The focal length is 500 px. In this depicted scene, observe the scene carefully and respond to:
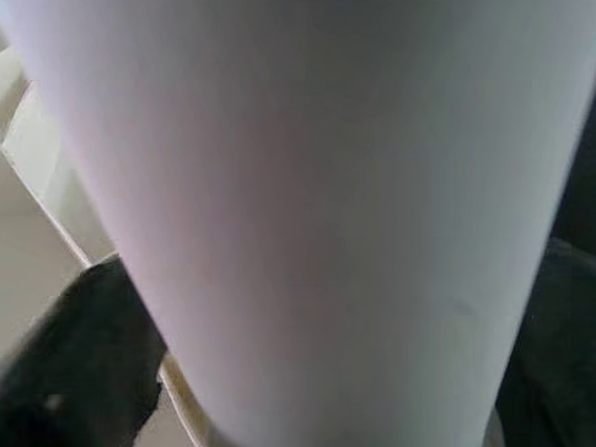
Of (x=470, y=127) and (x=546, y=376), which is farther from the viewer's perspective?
(x=546, y=376)

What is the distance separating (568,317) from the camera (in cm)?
7.1

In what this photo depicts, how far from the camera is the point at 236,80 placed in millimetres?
43

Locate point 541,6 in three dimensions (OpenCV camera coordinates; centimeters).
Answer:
(2.1, -1.9, 4.2)

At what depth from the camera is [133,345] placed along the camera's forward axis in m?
0.071

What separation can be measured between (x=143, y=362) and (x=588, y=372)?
6.1cm

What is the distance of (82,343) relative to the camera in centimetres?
6.4

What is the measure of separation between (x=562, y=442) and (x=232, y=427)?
4.4 centimetres

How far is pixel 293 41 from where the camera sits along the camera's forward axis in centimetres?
4.1

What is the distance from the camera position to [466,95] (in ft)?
0.141

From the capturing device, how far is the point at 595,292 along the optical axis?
0.069 meters

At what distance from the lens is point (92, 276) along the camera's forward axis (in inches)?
2.96

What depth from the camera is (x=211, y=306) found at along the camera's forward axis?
0.057 meters

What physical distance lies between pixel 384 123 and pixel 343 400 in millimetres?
32

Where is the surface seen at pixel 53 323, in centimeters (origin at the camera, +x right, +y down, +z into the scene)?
(-3.2, 1.3, 6.5)

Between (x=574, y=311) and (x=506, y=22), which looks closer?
(x=506, y=22)

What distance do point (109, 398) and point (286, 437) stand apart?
2.4 centimetres

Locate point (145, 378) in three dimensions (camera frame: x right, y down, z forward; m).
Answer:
(-0.022, 0.023, 0.073)

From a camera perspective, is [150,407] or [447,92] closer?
[447,92]
